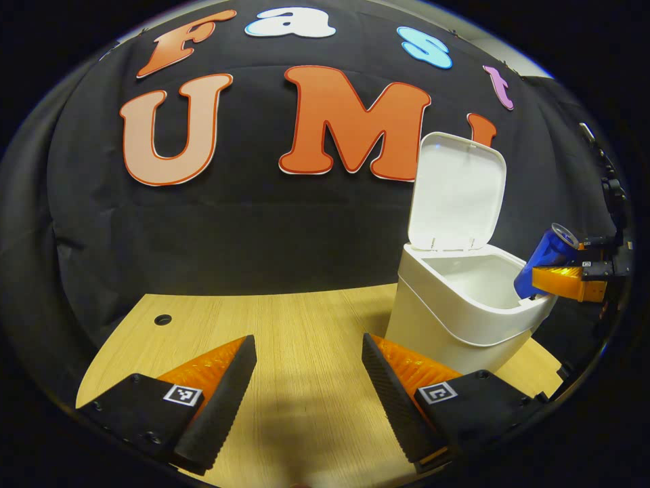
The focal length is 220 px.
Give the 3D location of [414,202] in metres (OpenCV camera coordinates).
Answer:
(0.131, -0.068, 0.295)

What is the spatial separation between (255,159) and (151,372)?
581mm

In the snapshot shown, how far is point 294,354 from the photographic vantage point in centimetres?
41.7

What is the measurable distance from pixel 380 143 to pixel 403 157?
0.078 meters

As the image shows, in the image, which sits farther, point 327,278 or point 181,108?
point 327,278

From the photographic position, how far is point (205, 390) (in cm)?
6.5

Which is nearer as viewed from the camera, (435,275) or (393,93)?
(435,275)

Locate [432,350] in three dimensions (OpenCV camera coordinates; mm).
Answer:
(131, 139, 205)

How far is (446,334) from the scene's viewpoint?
183 millimetres

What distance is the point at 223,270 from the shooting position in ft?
1.745

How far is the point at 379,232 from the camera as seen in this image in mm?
614

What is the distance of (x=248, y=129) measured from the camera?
39.3 centimetres

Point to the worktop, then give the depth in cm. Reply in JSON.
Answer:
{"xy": [306, 318], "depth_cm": 54.3}

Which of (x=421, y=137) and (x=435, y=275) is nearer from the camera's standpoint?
(x=435, y=275)

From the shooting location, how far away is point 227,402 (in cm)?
6.8

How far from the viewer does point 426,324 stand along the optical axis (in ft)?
0.738

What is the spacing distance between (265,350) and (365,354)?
373 millimetres

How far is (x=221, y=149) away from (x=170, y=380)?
0.479m
